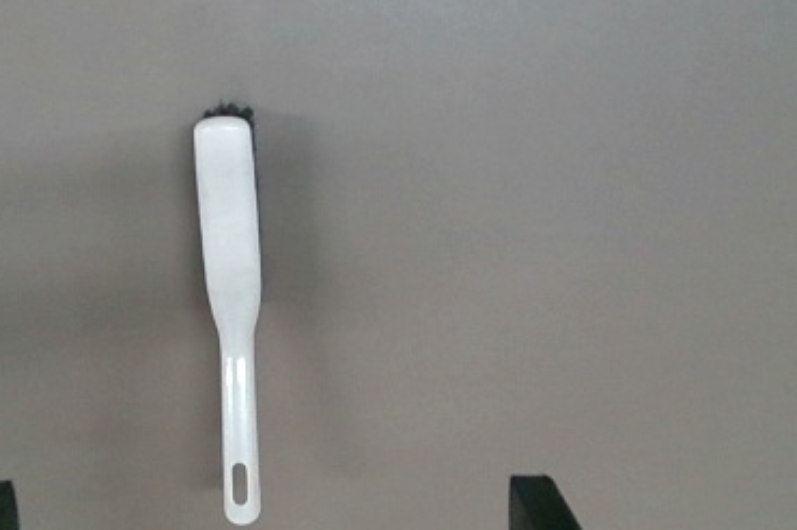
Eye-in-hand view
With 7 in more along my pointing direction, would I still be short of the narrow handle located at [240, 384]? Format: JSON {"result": true}
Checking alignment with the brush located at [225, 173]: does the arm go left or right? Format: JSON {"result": "left"}
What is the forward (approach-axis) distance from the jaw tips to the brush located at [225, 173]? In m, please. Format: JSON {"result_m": 0.40}
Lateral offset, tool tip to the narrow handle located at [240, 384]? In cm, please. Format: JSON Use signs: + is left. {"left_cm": 4}
